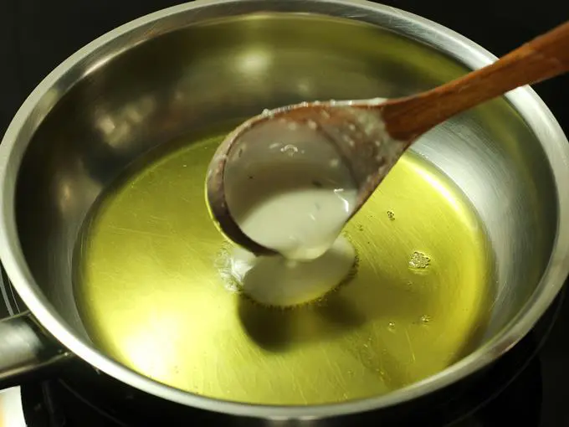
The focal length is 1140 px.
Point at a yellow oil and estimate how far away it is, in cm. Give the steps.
Location: (273, 345)
Edges: (75, 285), (490, 298)
Span in the image = sqrt((490 - 75)^2 + (298 - 285)^2) = 415 px
Physical span ≈ 18.0 cm
Distance from the camera = focal length * physical span / span in the image = 1140 * 18.0 / 415 = 49.4 cm
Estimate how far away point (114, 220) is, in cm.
53.0
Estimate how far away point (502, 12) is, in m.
0.584
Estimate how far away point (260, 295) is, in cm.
49.3
